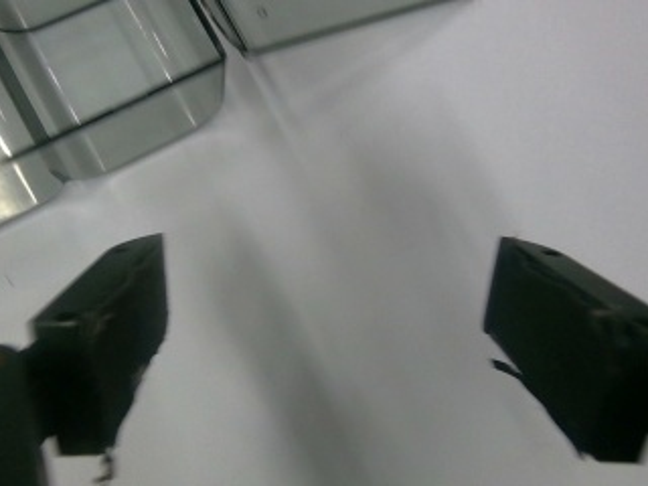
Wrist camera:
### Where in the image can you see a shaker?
I can't see the shaker here.

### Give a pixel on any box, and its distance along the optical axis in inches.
(55, 100), 5.9 in

